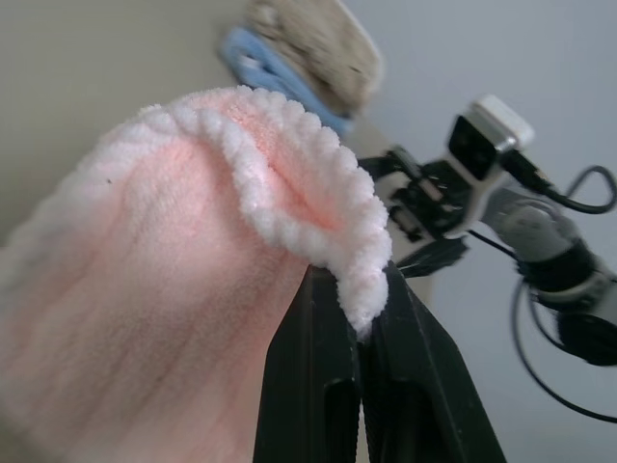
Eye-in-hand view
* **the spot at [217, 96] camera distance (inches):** 4.4
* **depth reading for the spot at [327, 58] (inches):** 14.5
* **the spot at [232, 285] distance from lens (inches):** 3.9
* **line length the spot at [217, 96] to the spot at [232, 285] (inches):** 2.2
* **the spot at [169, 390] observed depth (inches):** 3.8
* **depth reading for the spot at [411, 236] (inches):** 12.0
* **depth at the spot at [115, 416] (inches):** 3.8
